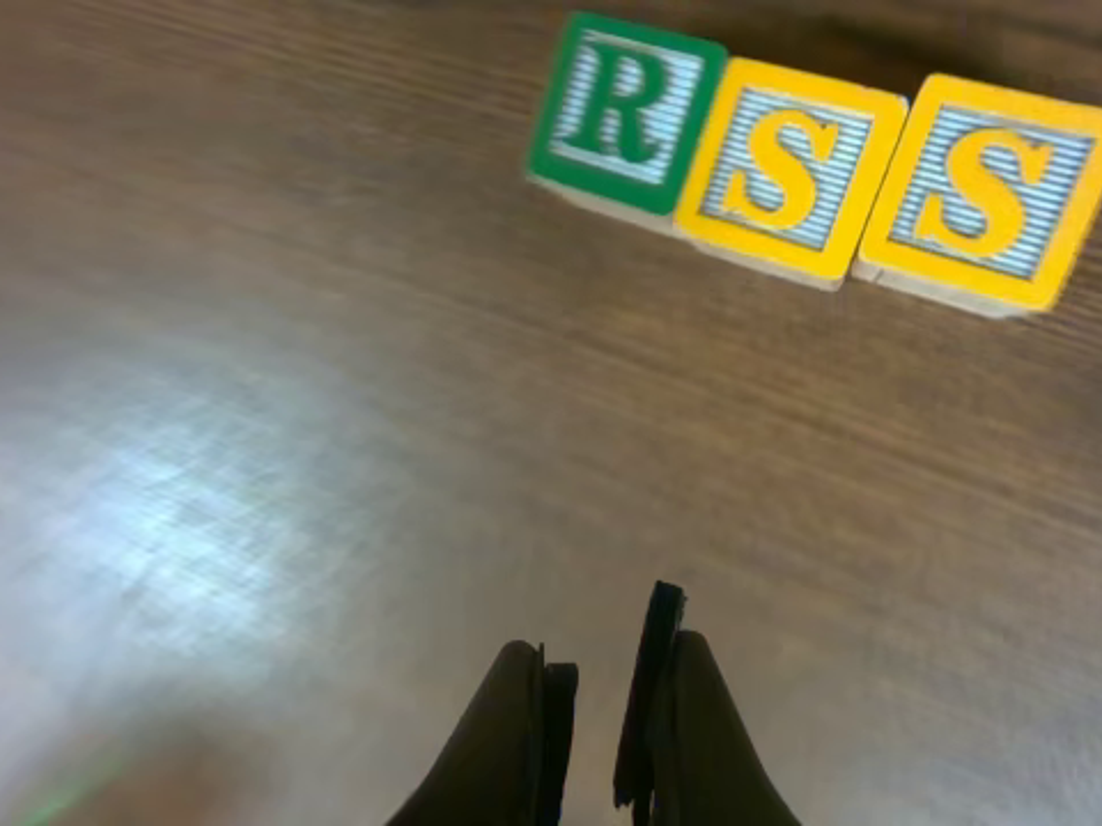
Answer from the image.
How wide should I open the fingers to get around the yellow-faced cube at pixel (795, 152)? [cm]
Looks like 3.0 centimeters.
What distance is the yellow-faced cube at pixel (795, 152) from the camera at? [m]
Its depth is about 0.124 meters.
